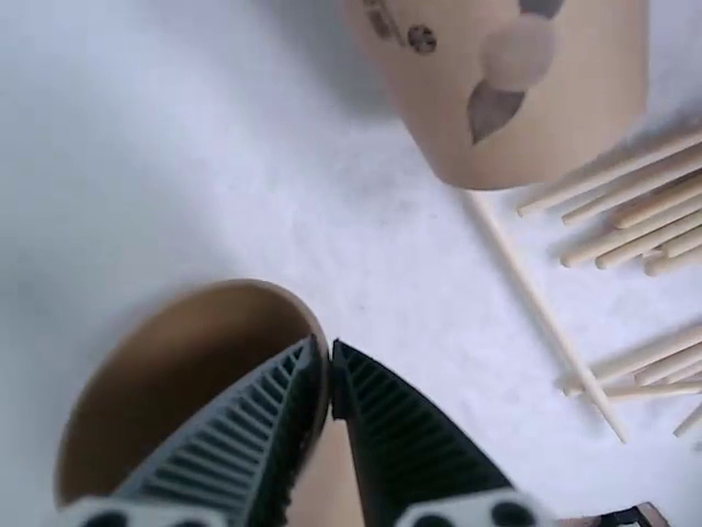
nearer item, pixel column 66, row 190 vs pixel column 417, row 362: pixel column 66, row 190
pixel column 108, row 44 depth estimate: 13.5 cm
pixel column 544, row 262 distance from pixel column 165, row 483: 14.2 cm
